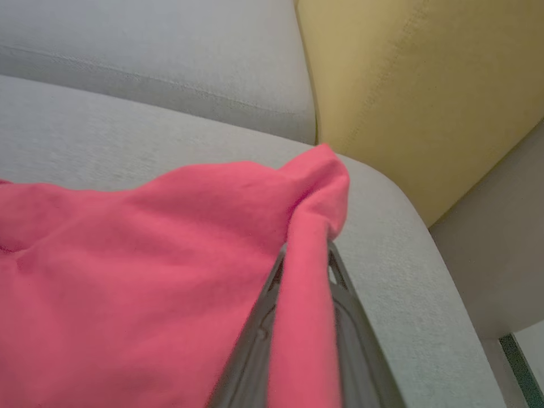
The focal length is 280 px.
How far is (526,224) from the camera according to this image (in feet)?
1.331

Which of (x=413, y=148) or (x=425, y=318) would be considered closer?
(x=425, y=318)

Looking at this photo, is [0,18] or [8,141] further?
[0,18]

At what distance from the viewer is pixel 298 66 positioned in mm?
606

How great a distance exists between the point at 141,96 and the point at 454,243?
0.614m

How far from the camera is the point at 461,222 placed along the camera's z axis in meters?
0.525

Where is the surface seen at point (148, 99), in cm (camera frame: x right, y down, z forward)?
(-17.2, -14.6, 42.3)

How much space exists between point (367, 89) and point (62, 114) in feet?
1.199

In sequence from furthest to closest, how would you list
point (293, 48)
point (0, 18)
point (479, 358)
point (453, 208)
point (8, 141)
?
1. point (293, 48)
2. point (453, 208)
3. point (0, 18)
4. point (8, 141)
5. point (479, 358)

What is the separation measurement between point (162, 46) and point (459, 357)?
1.786 feet

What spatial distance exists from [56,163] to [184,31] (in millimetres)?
391

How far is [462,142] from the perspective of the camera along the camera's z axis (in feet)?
1.365

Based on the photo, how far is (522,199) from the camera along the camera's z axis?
420 mm

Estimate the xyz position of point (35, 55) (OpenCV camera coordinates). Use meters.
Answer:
(-0.309, -0.194, 0.401)

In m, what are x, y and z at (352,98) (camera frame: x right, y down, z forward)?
(0.127, -0.165, 0.439)

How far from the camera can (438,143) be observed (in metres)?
0.420

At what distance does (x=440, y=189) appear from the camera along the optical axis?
0.484 meters

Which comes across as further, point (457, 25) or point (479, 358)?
point (457, 25)

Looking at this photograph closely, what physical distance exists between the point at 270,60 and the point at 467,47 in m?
0.340

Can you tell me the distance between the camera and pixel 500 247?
1.445 feet

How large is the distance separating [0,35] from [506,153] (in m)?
0.767

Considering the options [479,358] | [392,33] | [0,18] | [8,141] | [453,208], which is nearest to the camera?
[479,358]

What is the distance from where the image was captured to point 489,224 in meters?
0.468
